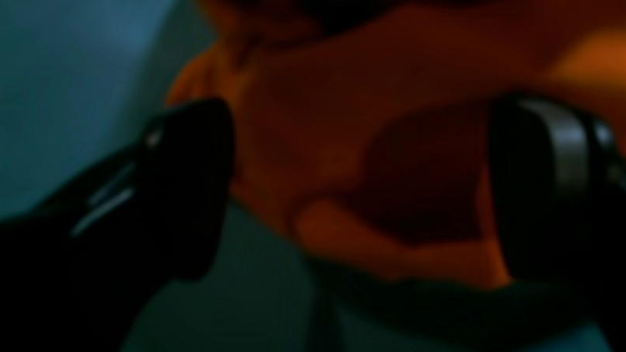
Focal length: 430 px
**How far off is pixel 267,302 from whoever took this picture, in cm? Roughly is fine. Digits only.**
16

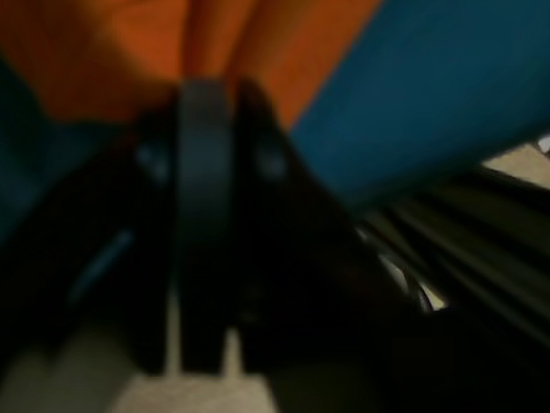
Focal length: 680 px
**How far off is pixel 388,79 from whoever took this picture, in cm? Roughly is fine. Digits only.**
17

